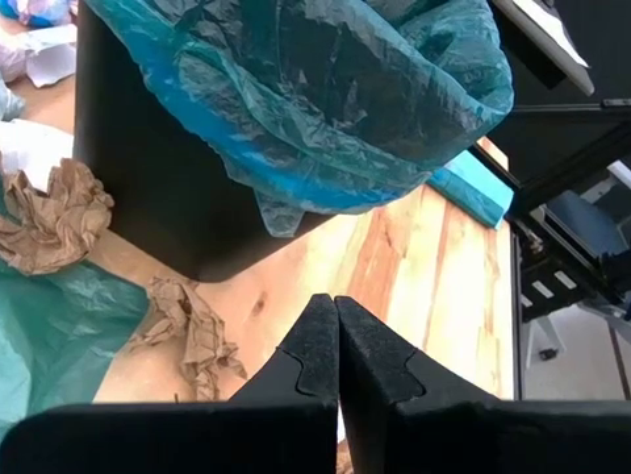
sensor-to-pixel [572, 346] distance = 2369 millimetres
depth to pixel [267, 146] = 159 millimetres
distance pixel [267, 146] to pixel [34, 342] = 159 millimetres
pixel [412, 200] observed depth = 578 millimetres
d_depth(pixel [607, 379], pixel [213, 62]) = 2278 millimetres
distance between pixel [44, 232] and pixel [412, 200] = 445 millimetres
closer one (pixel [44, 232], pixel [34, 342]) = pixel [34, 342]
